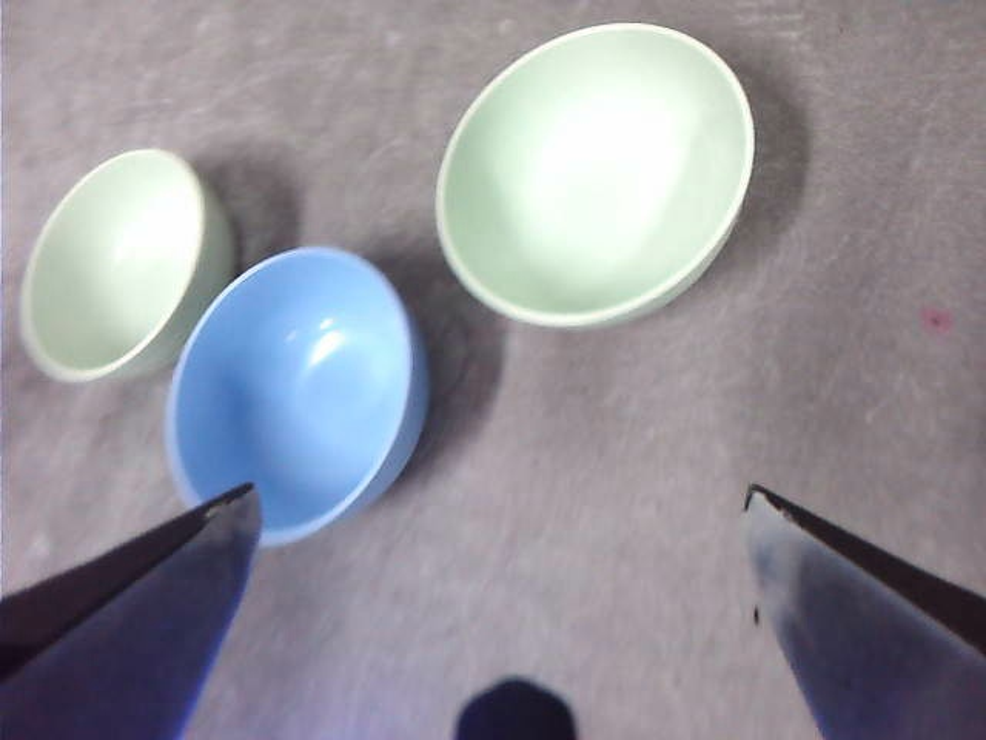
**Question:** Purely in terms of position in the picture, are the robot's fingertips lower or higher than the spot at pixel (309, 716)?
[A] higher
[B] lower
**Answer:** [A]

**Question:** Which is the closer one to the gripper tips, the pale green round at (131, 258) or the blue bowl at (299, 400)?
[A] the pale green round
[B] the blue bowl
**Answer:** [B]

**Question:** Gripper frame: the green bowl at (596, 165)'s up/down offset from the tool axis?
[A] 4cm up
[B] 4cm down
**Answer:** [A]

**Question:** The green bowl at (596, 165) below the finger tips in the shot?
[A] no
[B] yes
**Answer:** [A]

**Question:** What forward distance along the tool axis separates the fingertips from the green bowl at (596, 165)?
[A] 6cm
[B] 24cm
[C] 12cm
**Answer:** [B]

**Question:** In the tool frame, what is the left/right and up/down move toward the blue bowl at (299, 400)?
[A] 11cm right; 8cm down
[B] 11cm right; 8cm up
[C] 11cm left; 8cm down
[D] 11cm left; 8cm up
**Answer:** [C]

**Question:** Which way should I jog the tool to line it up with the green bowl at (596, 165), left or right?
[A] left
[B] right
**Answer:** [B]

